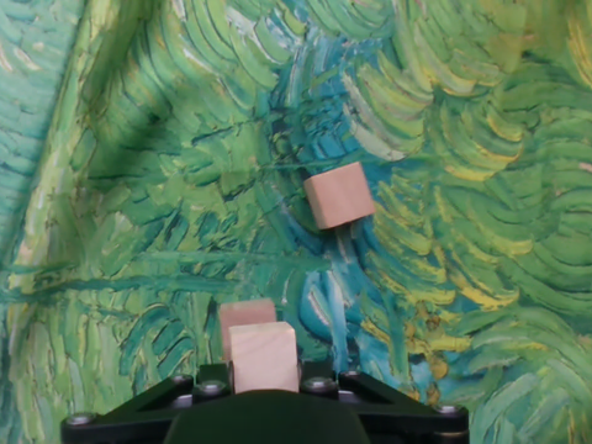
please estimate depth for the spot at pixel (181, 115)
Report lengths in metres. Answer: around 0.331 m
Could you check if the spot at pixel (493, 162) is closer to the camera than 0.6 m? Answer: yes
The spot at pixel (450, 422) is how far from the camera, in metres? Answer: around 0.128 m
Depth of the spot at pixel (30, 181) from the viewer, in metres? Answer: around 0.318 m
